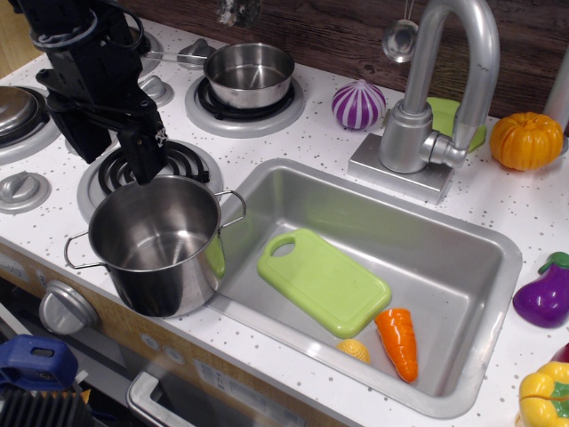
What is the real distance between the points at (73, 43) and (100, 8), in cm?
3.9
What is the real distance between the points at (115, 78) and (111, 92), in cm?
0.9
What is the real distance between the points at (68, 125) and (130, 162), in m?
0.055
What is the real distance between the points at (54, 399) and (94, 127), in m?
0.208
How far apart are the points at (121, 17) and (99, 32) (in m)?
0.023
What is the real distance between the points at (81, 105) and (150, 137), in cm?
4.8
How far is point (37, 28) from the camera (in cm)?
30.3
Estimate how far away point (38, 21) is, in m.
0.300
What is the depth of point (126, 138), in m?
0.341
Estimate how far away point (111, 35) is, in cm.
32.9
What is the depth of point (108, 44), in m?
0.330
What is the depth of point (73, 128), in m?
0.379
